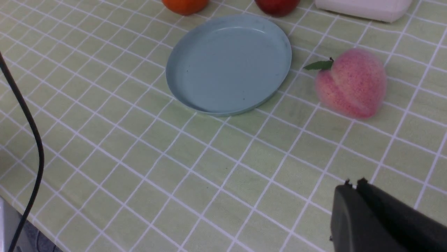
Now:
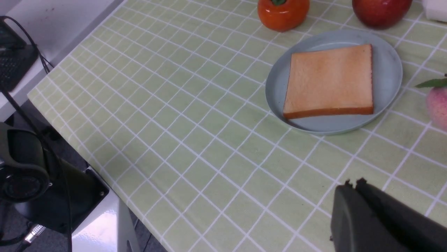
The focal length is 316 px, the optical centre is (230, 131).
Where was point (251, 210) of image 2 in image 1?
[155, 198]
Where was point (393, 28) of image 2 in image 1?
[288, 16]
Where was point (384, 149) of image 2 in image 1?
[281, 129]
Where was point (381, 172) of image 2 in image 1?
[278, 151]
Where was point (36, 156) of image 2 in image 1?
moved
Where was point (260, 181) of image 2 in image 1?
[165, 168]
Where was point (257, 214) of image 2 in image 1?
[162, 202]
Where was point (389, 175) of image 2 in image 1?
[285, 153]
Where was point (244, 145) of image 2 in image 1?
[148, 132]
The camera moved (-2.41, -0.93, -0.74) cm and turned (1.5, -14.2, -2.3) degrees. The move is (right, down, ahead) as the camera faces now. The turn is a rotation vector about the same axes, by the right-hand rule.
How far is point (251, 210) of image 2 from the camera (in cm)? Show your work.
In image 1: (155, 198)
Lens distortion: small
Corrected for the turn = (155, 198) rotated by (-1.5, 14.2, 2.3) degrees = (232, 203)
Disparity in x = 232 - 251 = -19 px
Pixels from centre = 232 - 230 = 2 px
Depth = (focal length · move right - pixels from centre · move ahead) / disparity = (316 · (-2.41) - 2 · (-0.74)) / (-19) = (-761.56 - (-1.48)) / (-19) = -760.08 / (-19) = 40.0 cm
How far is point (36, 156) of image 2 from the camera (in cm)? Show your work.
In image 1: it moved, so can't triangulate
Depth ≈ 43.1 cm
